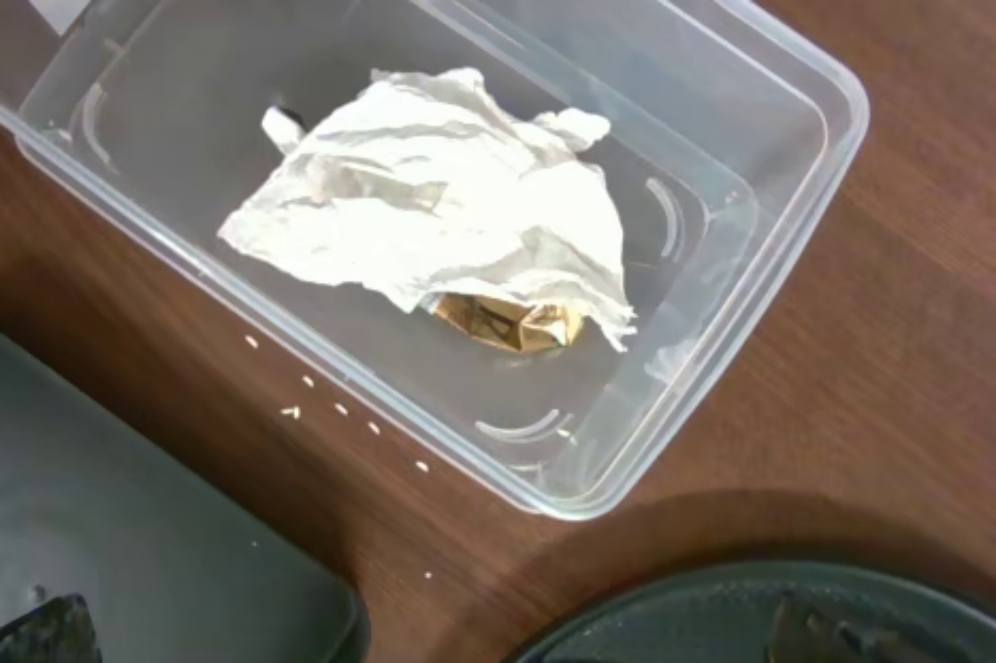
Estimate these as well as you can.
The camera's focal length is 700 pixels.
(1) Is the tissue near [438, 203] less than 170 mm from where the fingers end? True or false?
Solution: False.
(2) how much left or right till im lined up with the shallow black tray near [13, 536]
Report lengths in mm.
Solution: Left: 196 mm.
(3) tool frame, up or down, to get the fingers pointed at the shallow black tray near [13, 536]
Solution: Down.
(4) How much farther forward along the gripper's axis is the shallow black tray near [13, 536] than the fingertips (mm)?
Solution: Roughly 182 mm.
